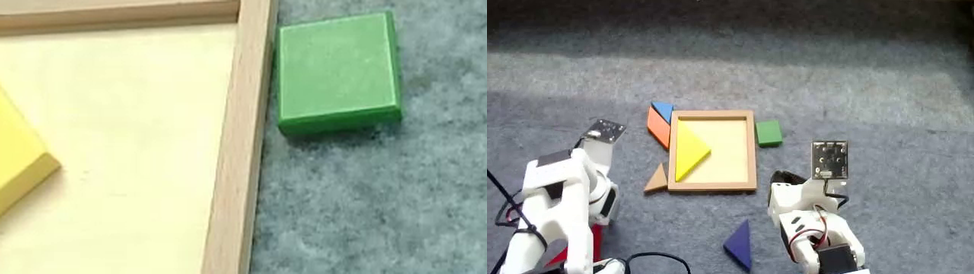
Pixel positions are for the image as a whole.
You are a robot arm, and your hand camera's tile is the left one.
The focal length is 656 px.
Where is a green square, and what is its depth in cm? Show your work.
Pixel: (340, 72)
Edge pixels: (278, 83), (398, 67)
Size in pixels = sqrt((398 - 278)^2 + (83 - 67)^2) = 121 px
Physical size: about 3.4 cm
Distance = focal length * physical size / size in pixels = 656 * 3.4 / 121 = 18.4 cm
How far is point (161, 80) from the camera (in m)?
0.21
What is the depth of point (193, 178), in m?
0.19
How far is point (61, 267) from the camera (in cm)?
18.4
